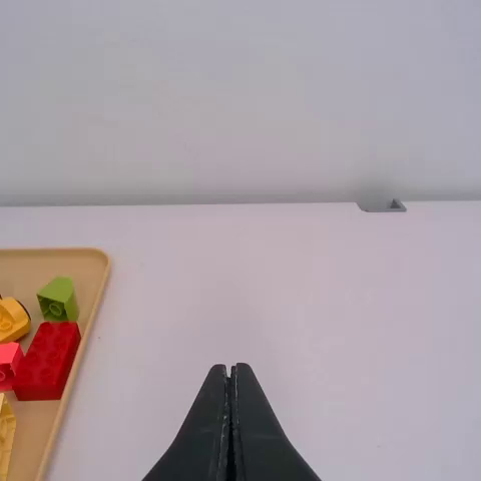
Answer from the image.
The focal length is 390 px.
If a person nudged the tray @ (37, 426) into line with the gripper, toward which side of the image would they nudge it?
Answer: right
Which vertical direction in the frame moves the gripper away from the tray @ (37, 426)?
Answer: up
